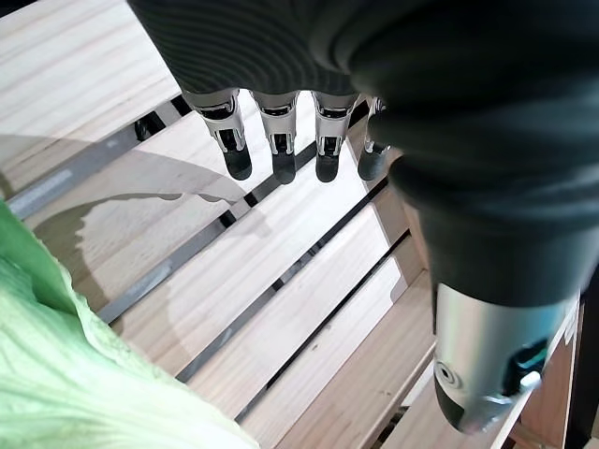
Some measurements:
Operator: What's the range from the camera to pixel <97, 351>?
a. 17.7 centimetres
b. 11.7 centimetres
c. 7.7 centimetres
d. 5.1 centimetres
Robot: b
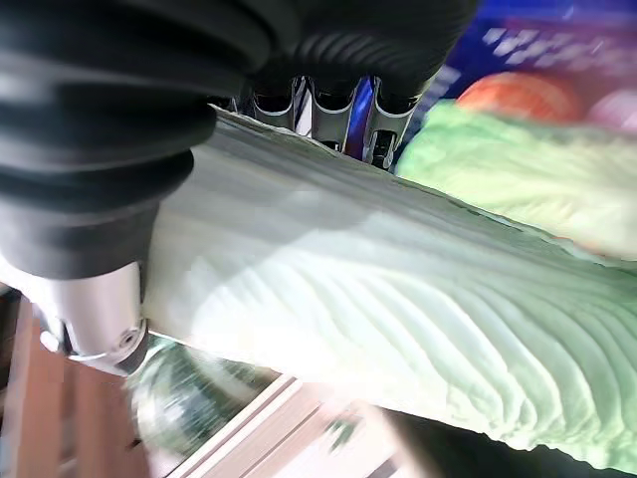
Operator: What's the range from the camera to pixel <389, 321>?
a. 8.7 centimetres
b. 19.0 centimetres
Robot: a
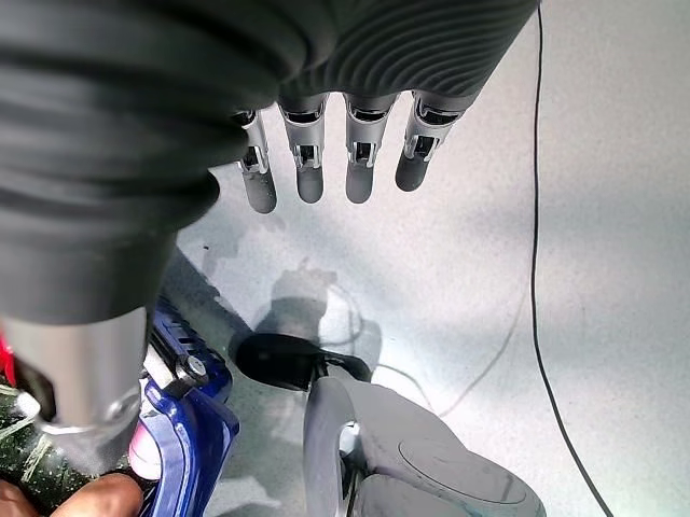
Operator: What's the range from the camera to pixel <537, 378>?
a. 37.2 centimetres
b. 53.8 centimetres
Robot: b
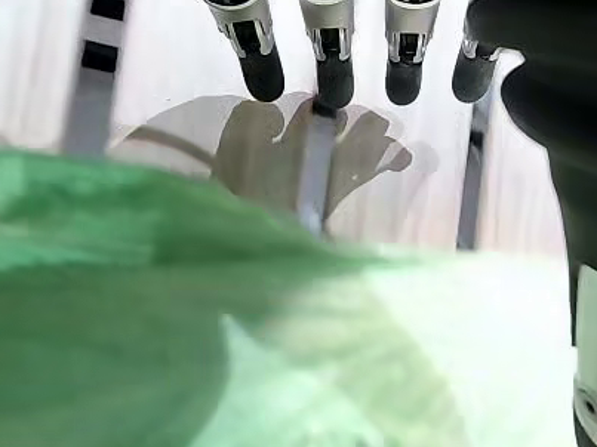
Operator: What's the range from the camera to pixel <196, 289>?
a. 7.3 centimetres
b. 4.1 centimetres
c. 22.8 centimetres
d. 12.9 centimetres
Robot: d
